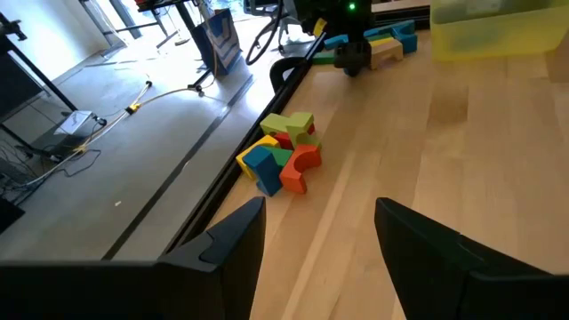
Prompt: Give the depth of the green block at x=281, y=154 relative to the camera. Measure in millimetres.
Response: 396 millimetres from the camera.

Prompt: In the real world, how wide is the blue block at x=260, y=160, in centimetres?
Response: Best guess: 3.1 centimetres.

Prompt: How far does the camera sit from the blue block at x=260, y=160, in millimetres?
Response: 354 millimetres or so.

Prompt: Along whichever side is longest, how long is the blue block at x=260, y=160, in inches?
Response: Around 2.6 inches, longest side.

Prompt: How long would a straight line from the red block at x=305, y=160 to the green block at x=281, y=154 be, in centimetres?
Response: My estimate is 3.4 centimetres.

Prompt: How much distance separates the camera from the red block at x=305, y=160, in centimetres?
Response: I'd estimate 39.0 centimetres.

